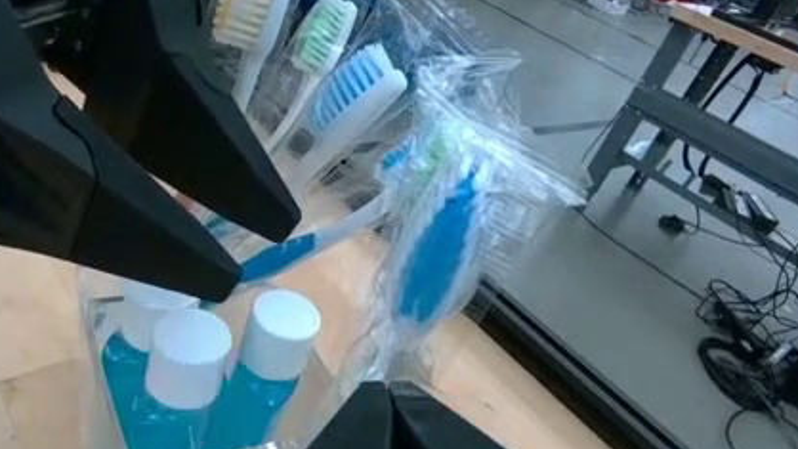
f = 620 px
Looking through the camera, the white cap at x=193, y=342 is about 16.7 cm away.
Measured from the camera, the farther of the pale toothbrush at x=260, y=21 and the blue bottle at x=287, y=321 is the blue bottle.
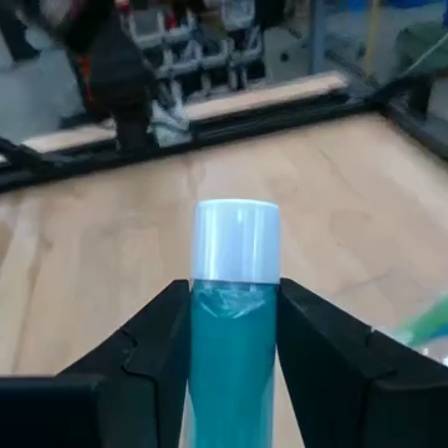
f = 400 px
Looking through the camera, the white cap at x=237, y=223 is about 9.6 cm away.
